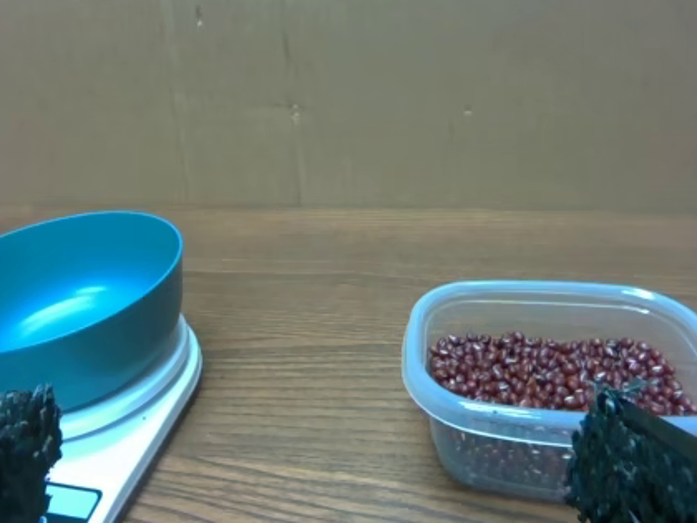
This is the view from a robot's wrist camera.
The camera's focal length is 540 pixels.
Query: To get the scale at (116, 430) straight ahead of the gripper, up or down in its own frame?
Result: Move the gripper down.
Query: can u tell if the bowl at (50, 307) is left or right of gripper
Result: Confirmed: left.
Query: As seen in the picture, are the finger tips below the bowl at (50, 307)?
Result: Yes.
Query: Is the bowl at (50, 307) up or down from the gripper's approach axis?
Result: You'd move down.
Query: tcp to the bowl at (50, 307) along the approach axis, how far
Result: Around 26.2 cm forward.
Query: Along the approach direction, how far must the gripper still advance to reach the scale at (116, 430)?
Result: 16.2 cm ahead.
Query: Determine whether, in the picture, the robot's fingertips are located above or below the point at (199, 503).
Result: In the picture, the robot's fingertips are above the point at (199, 503).
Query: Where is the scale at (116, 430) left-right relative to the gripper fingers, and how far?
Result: Close to 12.2 cm to the left.
